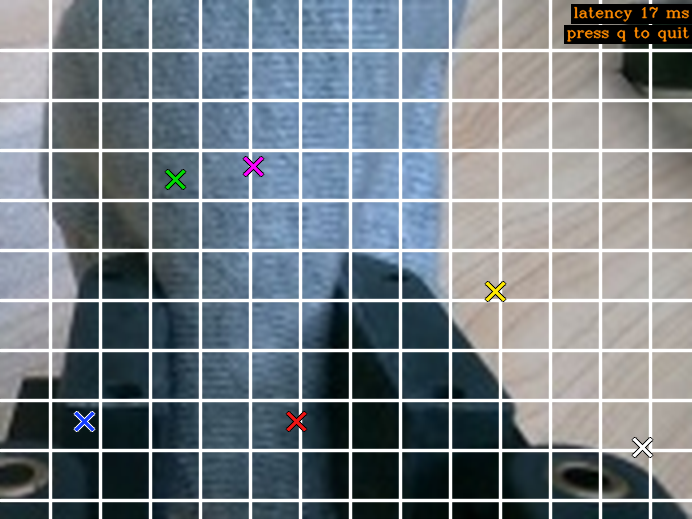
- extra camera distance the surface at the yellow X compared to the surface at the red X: 134mm.
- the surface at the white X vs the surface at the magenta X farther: The surface at the white X.
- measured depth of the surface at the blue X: 71mm.
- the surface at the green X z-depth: 84mm.
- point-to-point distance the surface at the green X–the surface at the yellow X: 150mm.
